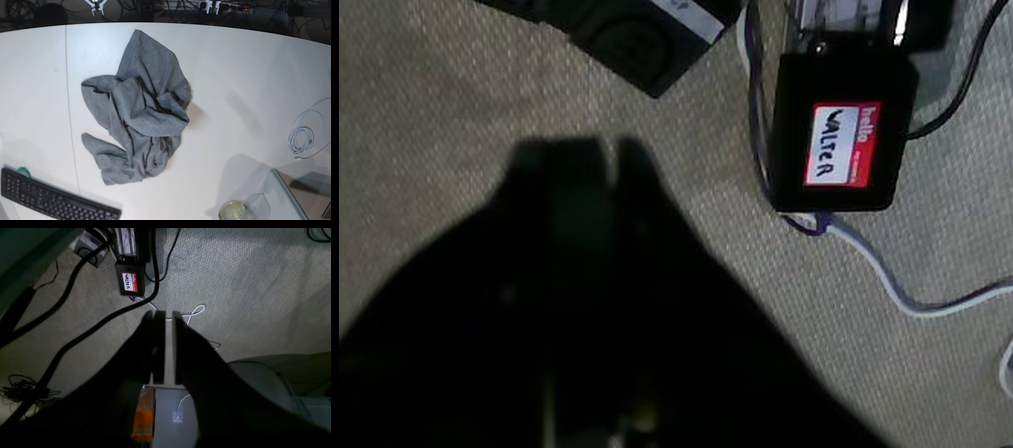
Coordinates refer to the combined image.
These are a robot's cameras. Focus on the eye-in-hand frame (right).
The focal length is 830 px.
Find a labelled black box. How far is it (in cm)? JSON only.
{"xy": [840, 139], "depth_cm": 64.2}
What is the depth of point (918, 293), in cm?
89.1
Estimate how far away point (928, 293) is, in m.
0.890
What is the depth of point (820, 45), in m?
0.608
